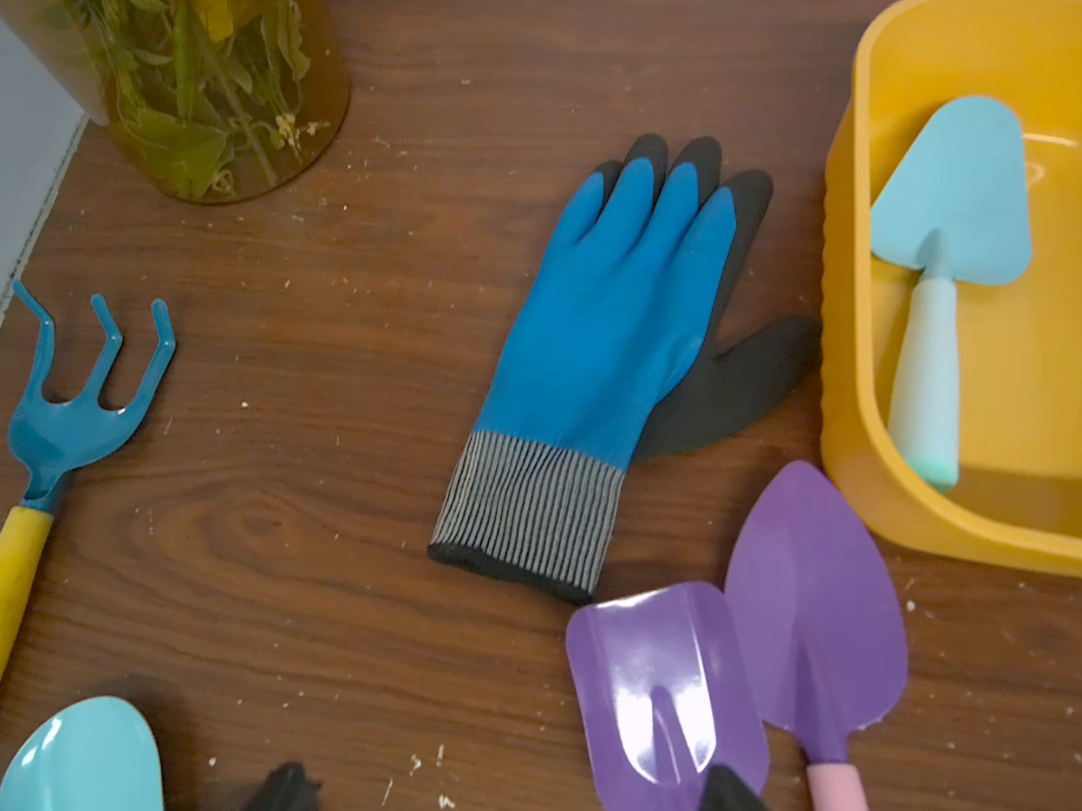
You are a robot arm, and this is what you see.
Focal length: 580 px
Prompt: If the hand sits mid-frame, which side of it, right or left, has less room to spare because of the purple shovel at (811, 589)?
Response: right

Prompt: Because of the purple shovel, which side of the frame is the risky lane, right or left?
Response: right

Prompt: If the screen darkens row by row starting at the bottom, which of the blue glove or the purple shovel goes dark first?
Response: the purple shovel

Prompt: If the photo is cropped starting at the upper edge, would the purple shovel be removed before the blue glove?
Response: no

